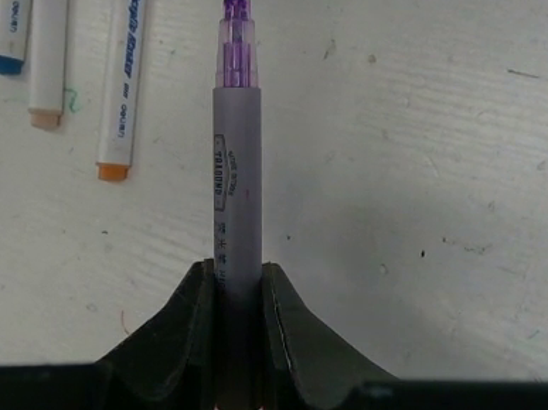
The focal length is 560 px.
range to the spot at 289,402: 2.7 inches
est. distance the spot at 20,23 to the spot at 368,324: 7.0 inches
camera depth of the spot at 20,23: 8.5 inches
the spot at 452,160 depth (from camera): 7.4 inches
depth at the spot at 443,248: 7.4 inches
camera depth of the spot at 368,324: 7.7 inches
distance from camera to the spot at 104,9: 8.4 inches
